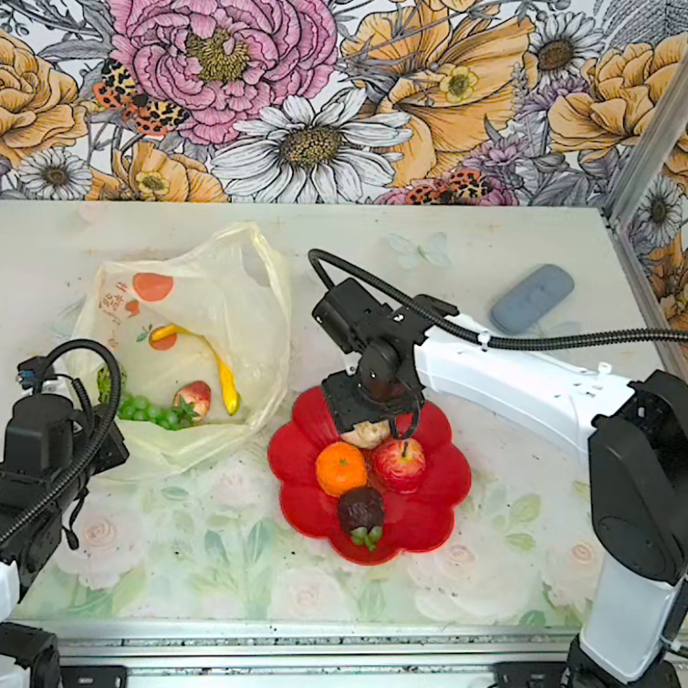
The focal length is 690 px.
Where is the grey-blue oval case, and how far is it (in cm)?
(520, 307), 106.9 cm
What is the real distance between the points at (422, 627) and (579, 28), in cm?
84.5
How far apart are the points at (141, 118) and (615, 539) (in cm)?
89.0
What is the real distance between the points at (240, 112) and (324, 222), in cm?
25.4
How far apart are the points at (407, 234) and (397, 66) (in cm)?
29.7
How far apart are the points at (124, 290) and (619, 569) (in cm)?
68.3
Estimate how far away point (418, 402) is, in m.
0.81
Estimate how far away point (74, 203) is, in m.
1.26
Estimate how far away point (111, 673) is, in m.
0.77
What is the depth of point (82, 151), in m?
1.18
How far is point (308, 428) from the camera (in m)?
0.95
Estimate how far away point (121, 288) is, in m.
0.99
